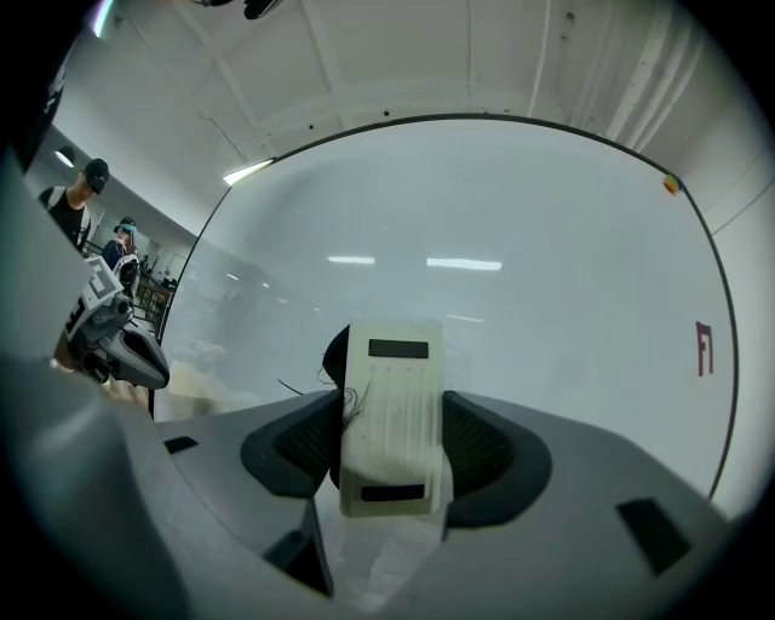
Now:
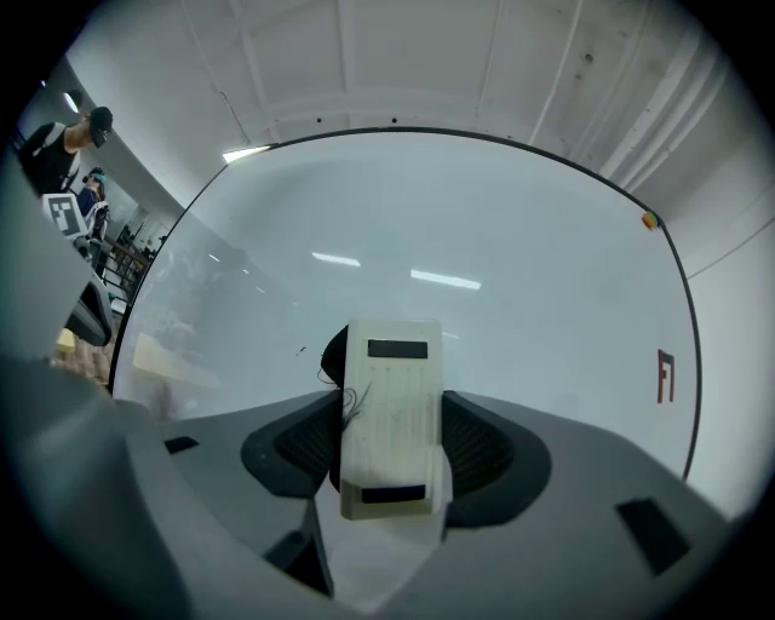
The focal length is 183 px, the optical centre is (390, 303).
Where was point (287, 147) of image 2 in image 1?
[286, 159]
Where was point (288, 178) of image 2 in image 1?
[291, 189]
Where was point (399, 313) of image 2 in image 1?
[420, 304]
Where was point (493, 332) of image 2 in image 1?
[519, 312]
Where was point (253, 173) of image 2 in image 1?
[256, 190]
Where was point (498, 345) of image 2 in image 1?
[525, 326]
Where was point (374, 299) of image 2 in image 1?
[394, 294]
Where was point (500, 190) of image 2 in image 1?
[505, 167]
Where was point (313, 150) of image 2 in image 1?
[310, 158]
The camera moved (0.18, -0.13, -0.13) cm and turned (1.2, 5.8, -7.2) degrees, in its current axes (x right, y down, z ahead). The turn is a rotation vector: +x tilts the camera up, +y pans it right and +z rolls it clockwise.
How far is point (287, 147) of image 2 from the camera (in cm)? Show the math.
Match in image 1: (286, 159)
Lens distortion: too large to triangulate
Estimated depth ≈ 33.3 cm
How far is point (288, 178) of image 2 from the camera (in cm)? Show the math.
Match in image 1: (291, 189)
Lens distortion: too large to triangulate
Estimated depth ≈ 25.5 cm
